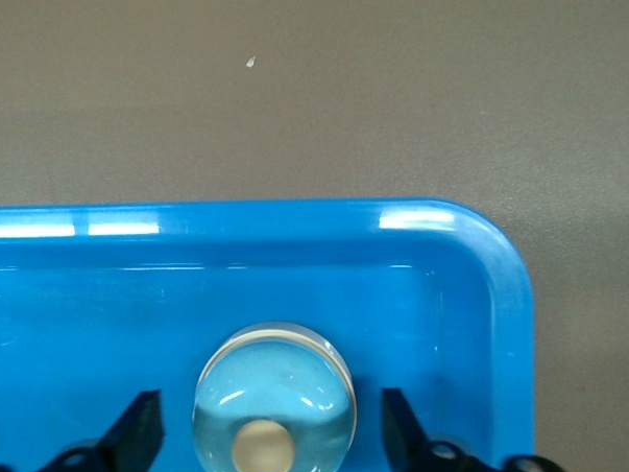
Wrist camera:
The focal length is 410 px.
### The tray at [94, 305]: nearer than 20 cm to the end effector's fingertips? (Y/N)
Y.

